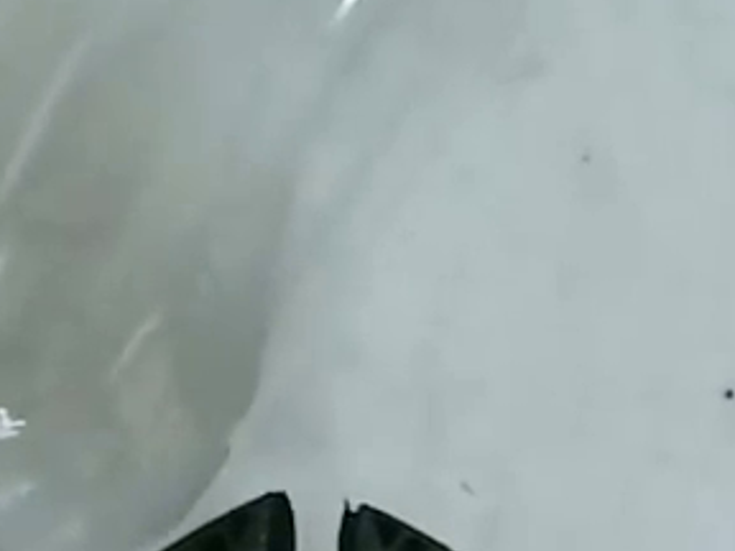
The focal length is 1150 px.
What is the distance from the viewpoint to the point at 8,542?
0.15m

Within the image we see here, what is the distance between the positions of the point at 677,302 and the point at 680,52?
1.12 inches

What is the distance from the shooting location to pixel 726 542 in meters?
0.14

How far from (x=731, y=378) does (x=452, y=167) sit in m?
0.04

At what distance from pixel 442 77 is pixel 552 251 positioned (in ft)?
0.08

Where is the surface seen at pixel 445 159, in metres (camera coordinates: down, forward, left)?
(-0.013, 0.130, -0.009)

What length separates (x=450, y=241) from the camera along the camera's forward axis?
13.3 cm

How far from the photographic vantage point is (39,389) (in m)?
0.14

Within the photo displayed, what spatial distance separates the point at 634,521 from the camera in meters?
0.14

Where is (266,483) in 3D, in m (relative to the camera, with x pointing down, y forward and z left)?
(0.026, 0.144, 0.013)

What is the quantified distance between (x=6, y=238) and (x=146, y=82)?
0.03 m

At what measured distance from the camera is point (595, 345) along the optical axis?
13.7 cm

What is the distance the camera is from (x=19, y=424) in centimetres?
14.1

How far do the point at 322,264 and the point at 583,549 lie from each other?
5.0cm

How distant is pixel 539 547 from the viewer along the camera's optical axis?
145 millimetres

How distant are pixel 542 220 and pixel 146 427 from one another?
5.4 cm

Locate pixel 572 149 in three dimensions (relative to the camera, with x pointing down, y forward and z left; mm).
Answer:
(-14, 129, -23)

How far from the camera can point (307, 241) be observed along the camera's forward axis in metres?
0.13
